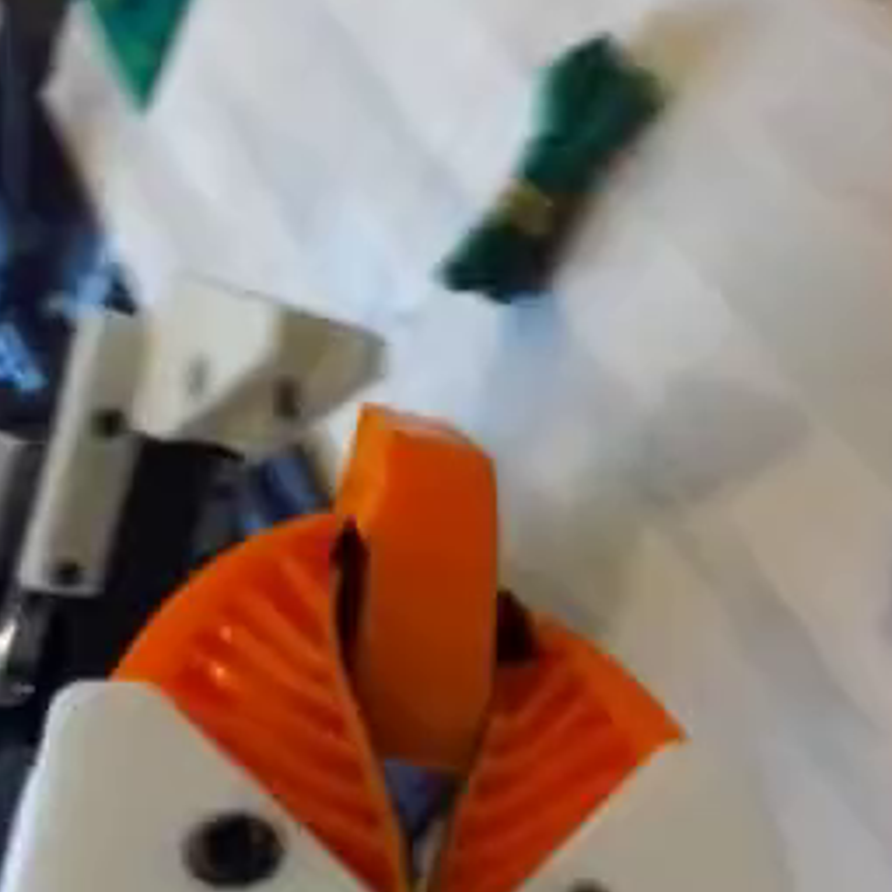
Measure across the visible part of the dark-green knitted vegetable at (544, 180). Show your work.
Physical span ≈ 9.3 cm
Edge pixels: (474, 291), (625, 55)
Span in the image = √((625 - 474)² + (291 - 55)²) = 280 px
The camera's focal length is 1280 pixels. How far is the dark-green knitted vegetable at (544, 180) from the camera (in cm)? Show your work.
Distance = focal length × physical span / span in the image = 1280 × 9.3 / 280 = 42.5 cm
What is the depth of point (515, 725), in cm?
16.9
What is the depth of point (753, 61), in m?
0.388
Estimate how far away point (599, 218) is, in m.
0.438
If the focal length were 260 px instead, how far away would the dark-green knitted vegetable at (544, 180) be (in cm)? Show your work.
Distance = focal length × physical span / span in the image = 260 × 9.3 / 280 = 8.6 cm
